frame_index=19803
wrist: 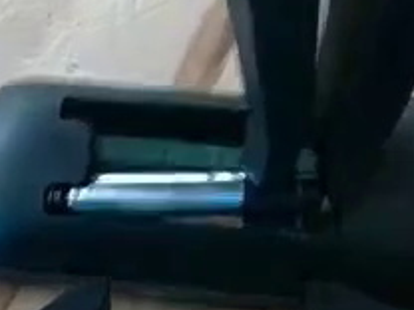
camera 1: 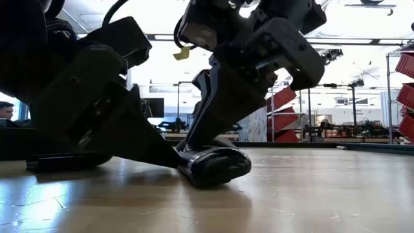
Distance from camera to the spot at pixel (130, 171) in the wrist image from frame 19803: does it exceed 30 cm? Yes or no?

no

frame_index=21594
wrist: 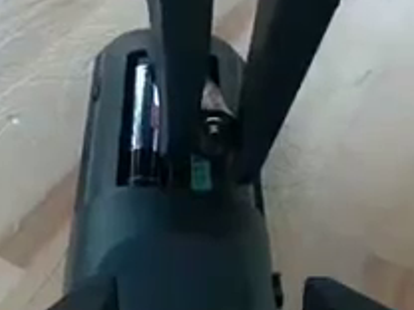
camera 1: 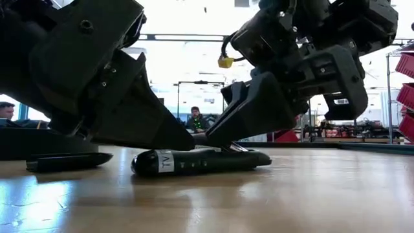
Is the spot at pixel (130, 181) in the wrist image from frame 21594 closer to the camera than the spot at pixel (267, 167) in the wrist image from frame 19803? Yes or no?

no

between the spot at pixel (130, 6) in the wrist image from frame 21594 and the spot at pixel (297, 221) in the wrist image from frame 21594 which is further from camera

the spot at pixel (130, 6) in the wrist image from frame 21594

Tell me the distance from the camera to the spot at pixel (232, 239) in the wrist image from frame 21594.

12.5 cm

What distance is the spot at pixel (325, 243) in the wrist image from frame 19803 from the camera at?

11.2 cm

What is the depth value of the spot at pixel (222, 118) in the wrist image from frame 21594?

13.3 cm

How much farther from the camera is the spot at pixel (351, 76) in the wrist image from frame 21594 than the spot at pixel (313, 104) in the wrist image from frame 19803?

10.4 cm

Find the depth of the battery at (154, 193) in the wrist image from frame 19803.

11.1 cm

